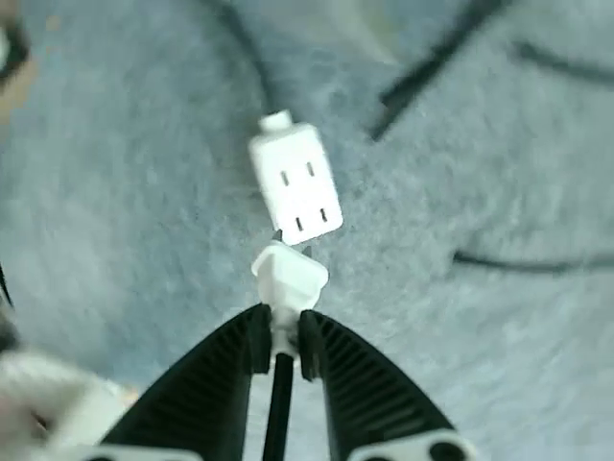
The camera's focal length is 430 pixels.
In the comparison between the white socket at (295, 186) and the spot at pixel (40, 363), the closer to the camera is the white socket at (295, 186).
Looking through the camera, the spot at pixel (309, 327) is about 11.7 cm away.
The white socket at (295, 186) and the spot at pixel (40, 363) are 17.5 cm apart.
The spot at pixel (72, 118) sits 19.2 cm from the camera.
